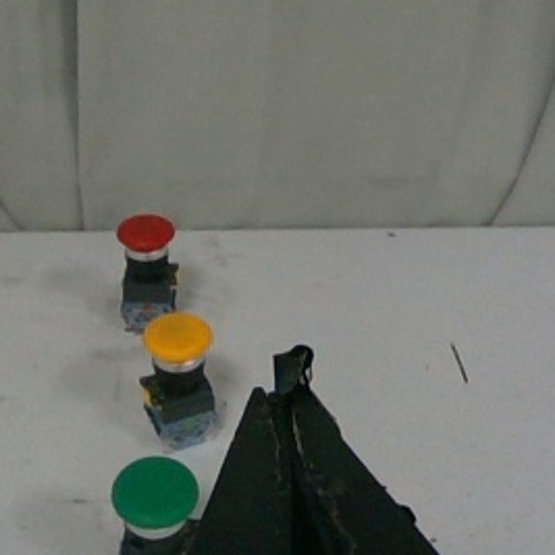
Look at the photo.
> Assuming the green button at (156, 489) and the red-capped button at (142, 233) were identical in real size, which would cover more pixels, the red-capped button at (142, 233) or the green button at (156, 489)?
the green button
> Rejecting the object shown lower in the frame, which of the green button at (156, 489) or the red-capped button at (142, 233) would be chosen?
the red-capped button
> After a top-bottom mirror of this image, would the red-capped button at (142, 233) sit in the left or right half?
left
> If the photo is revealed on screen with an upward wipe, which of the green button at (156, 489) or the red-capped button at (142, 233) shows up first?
the green button
